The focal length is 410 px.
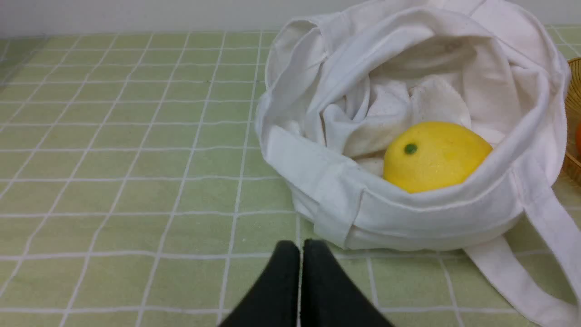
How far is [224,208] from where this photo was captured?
31.5 centimetres

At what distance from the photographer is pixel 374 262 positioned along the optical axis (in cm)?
27.7

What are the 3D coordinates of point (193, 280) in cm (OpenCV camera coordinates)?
(-6.5, 7.3, 26.8)

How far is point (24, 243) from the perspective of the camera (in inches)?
11.51

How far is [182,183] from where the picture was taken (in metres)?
0.336

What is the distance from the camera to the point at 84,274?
0.273 metres

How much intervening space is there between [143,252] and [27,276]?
0.244 feet

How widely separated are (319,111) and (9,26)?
50.8cm

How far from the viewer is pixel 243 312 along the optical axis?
0.079 metres

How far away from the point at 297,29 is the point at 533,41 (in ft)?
0.516

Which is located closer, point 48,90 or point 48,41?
point 48,90

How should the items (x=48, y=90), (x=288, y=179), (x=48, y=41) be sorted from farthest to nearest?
(x=48, y=41)
(x=48, y=90)
(x=288, y=179)

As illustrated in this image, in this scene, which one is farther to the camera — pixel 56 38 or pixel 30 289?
pixel 56 38

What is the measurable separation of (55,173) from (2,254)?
0.276ft

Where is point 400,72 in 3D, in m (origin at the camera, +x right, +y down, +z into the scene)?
(0.081, -0.072, 0.307)

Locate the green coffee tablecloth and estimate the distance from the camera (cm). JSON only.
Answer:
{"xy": [135, 181], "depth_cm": 33.9}

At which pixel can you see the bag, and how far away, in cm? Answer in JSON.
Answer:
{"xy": [408, 218], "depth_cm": 22.3}

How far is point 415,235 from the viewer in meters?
0.234

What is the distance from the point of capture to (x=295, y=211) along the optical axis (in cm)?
31.1
